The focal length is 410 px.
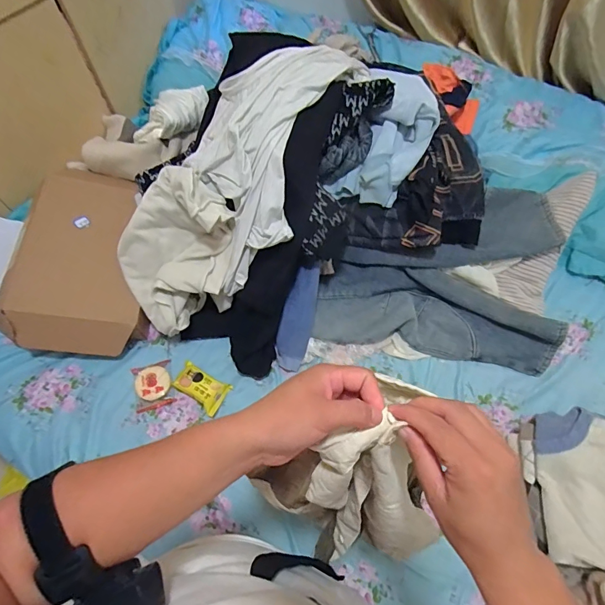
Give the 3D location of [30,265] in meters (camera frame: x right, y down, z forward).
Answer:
(-0.592, -0.080, 0.893)

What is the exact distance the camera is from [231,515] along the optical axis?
0.748 metres

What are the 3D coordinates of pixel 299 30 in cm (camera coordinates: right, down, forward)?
(-0.9, -76.7, 116.0)

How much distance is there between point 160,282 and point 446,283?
2.014 feet

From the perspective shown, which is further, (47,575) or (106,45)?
(106,45)

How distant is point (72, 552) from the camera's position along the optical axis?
27.2 centimetres

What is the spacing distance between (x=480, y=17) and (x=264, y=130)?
2.436 feet

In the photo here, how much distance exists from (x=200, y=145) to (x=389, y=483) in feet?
2.528

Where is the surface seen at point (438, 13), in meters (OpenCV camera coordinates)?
(0.373, -0.790, 1.124)

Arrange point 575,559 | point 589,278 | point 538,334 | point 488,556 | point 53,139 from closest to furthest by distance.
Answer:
1. point 488,556
2. point 575,559
3. point 538,334
4. point 589,278
5. point 53,139

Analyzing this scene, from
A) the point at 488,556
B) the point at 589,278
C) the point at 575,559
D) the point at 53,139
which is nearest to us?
the point at 488,556

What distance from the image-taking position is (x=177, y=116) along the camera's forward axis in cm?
101.1

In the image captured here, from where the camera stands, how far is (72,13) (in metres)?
0.914

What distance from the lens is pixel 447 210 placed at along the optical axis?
0.873 meters

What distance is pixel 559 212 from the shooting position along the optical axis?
2.973 feet

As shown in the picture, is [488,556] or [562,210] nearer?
[488,556]

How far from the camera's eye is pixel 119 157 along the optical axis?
102.0 cm

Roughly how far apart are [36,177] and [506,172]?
1227 mm

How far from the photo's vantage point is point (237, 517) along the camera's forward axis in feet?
2.461

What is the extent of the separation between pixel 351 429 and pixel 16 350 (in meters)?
0.876

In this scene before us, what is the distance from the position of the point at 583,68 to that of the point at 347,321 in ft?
2.780

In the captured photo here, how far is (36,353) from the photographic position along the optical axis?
89.5cm

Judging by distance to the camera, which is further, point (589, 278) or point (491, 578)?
point (589, 278)
